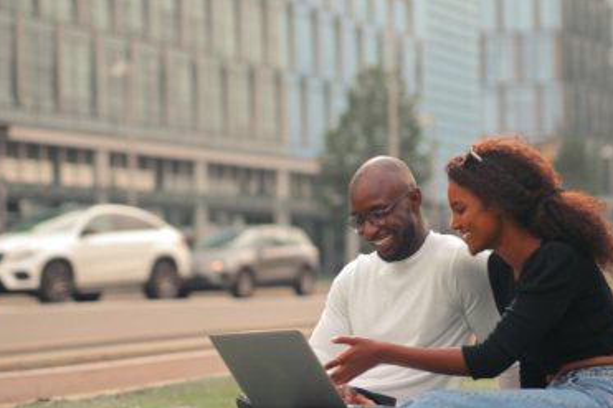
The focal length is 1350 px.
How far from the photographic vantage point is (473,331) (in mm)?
4884

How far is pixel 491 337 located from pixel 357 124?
1868 inches

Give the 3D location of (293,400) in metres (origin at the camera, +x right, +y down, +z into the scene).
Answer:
(-0.04, 0.65, 4.46)

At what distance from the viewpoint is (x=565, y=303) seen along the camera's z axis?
4360 mm

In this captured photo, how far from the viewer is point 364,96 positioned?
168ft

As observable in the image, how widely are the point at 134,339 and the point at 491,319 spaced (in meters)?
10.2

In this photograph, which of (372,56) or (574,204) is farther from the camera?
(372,56)

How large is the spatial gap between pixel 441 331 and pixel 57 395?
16.0 ft

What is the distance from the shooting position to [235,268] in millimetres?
27622

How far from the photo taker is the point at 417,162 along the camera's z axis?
50.6 meters

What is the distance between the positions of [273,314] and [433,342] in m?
15.2

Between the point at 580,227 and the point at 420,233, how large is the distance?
670 mm

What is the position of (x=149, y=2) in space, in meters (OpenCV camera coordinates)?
(-5.90, -7.58, 50.91)

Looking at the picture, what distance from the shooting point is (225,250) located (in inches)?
1096

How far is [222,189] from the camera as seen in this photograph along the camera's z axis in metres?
53.9

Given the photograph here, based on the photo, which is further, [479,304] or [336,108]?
[336,108]

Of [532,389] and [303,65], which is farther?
[303,65]

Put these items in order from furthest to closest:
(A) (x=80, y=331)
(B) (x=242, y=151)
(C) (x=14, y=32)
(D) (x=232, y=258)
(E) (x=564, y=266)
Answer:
(B) (x=242, y=151), (C) (x=14, y=32), (D) (x=232, y=258), (A) (x=80, y=331), (E) (x=564, y=266)

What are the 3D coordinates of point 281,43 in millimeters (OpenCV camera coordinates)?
(-1060, -6875, 57912)

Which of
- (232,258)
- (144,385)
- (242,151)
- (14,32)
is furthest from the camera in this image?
(242,151)

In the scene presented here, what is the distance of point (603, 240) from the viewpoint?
4.50m

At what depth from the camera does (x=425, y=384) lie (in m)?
4.91

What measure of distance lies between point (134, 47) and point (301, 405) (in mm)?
46270
